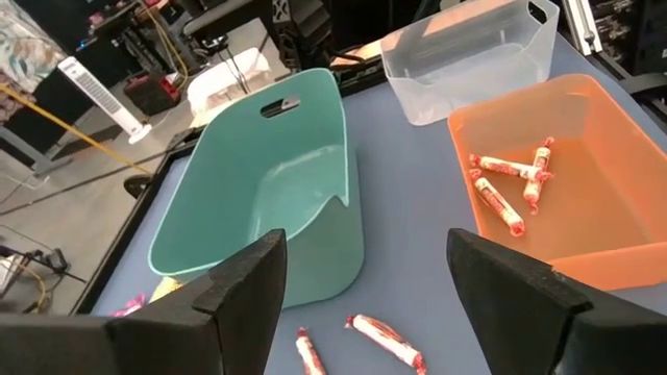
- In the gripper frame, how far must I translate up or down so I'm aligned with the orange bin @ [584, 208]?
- 0.057 m down
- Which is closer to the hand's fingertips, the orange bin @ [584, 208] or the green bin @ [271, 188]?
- The orange bin
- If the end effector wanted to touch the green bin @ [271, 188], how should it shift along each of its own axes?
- 0.107 m left, 0.111 m down, 0.376 m forward
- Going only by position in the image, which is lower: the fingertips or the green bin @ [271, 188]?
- The fingertips
